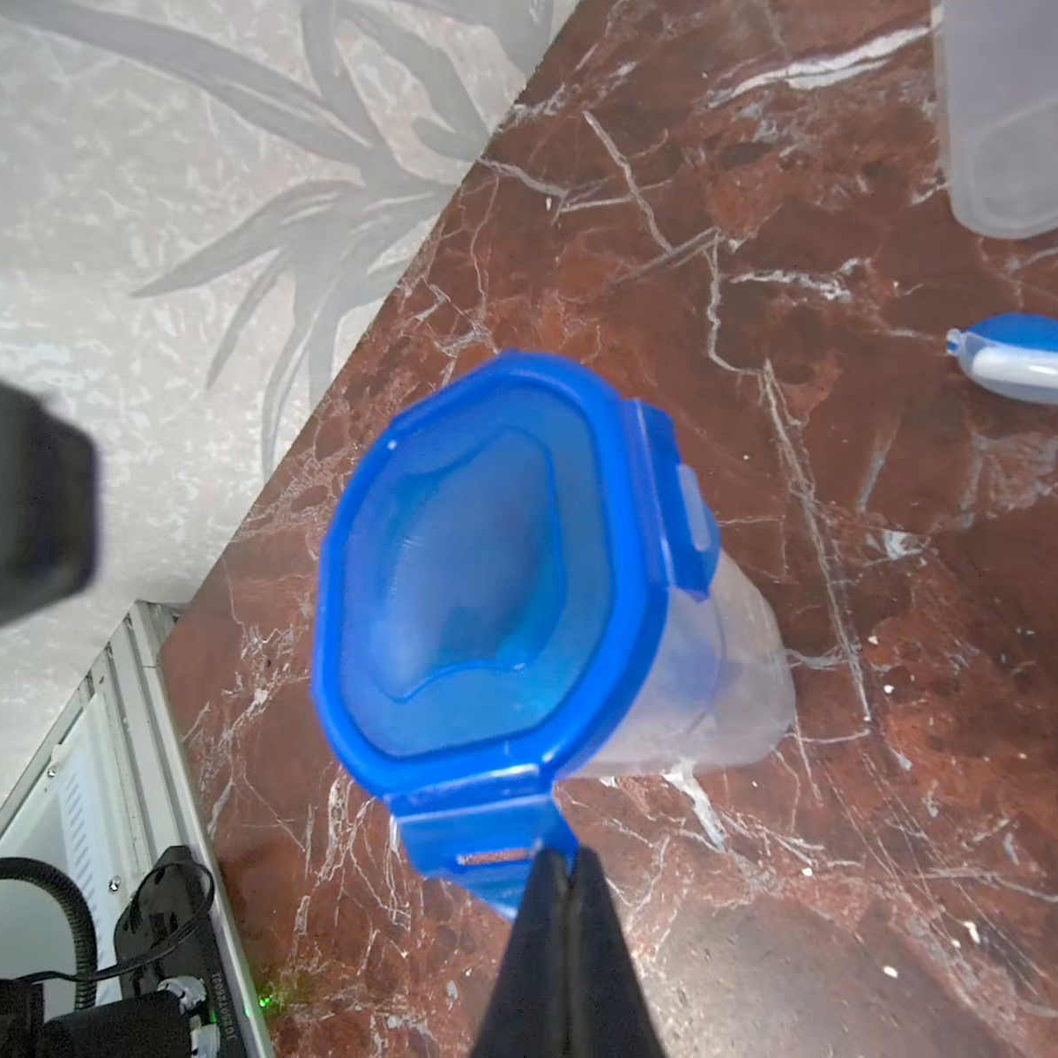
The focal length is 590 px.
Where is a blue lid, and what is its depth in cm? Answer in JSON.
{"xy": [506, 548], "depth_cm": 11.2}
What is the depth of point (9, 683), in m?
0.474
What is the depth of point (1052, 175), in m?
0.193
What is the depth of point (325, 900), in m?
0.297
